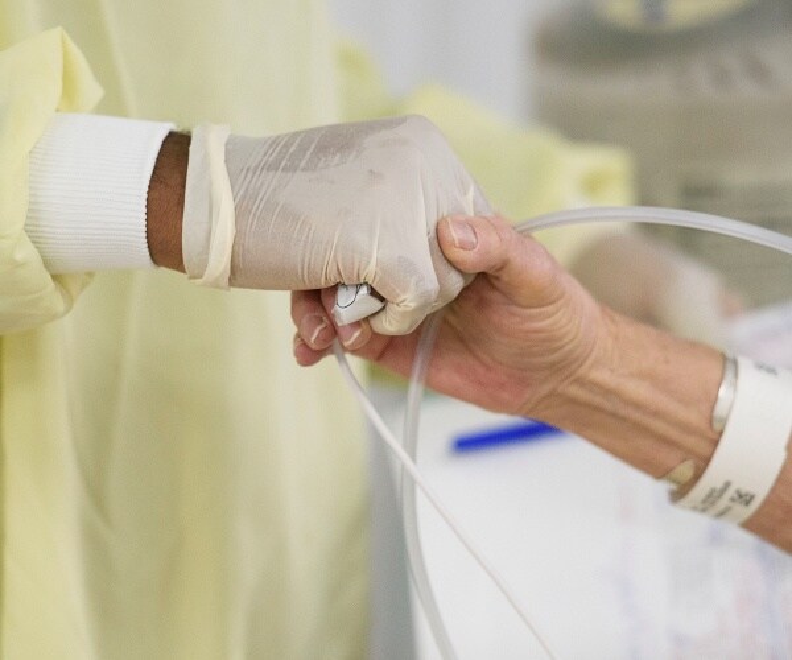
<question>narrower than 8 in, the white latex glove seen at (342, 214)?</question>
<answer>Yes</answer>
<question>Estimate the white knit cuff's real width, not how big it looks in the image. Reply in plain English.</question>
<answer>I'd put it at 2.8 in.</answer>
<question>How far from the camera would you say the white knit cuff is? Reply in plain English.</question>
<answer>About 27.2 in.</answer>
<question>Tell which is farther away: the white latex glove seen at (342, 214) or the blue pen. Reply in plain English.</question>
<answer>It's the blue pen.</answer>
